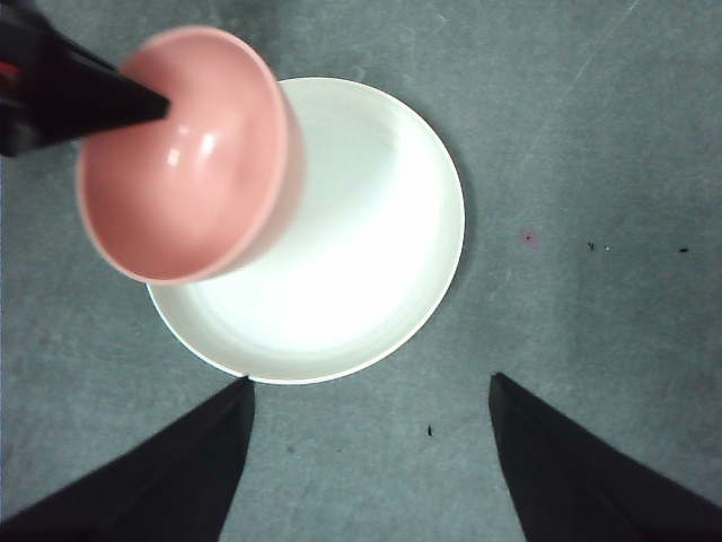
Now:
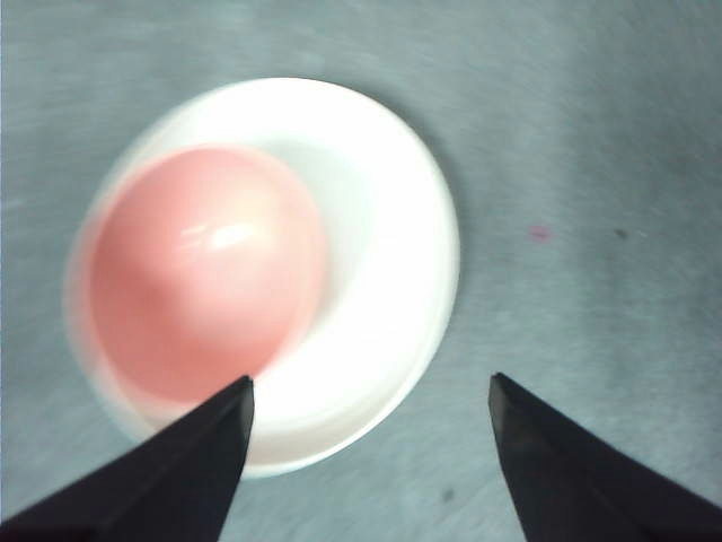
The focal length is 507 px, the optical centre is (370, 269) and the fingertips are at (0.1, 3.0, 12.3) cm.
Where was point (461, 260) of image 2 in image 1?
[463, 247]
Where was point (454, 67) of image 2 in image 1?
[475, 97]
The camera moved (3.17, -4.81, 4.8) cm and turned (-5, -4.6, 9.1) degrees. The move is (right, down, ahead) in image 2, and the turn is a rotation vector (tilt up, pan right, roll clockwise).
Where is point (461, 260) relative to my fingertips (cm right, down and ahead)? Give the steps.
Same point in image 1: (463, 247)
Lens distortion: small
Corrected for the turn = (463, 247) rotated by (5, 4.6, -9.1) degrees = (498, 184)
Parallax in y = 184 - 260 = -76 px
Pixels from centre = 184 - 269 = -85 px
Depth = (focal length * move down - pixels from centre * move ahead) / parallax = (507 * (-4.81) - (-85) * 4.8) / (-76) = (-2438.67 - (-408)) / (-76) = -2030.67 / (-76) = 26.7 cm
Right of the camera = (x - centre x) * depth / focal length = (461 - 370) * 26.7 / 507 = 4.8 cm
Down from the camera = (y - centre y) * depth / focal length = (260 - 269) * 26.7 / 507 = -0.5 cm
Offset = (right, down, depth) - fingertips = (4.8, -0.5, 26.7) - (0.1, 3.0, 12.3) = (4.7, -3.5, 14.4) cm
Is that point where the fingertips would close? no
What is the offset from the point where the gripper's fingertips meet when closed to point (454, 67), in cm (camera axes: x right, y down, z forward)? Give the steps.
Same point in image 1: (475, 97)
Lens distortion: small
Corrected for the turn = (475, 97) rotated by (5, 4.6, -9.1) degrees = (489, 24)
Parallax in y = 24 - 67 = -43 px
Pixels from centre = 24 - 269 = -245 px
Depth = (focal length * move down - pixels from centre * move ahead) / parallax = (507 * (-4.81) - (-245) * 4.8) / (-43) = (-2438.67 - (-1176)) / (-43) = -1262.67 / (-43) = 29.4 cm
Right of the camera = (x - centre x) * depth / focal length = (454 - 370) * 29.4 / 507 = 4.9 cm
Down from the camera = (y - centre y) * depth / focal length = (67 - 269) * 29.4 / 507 = -11.7 cm
Offset = (right, down, depth) - fingertips = (4.9, -11.7, 29.4) - (0.1, 3.0, 12.3) = (4.8, -14.7, 17.1) cm
Is that point where the fingertips would close? no
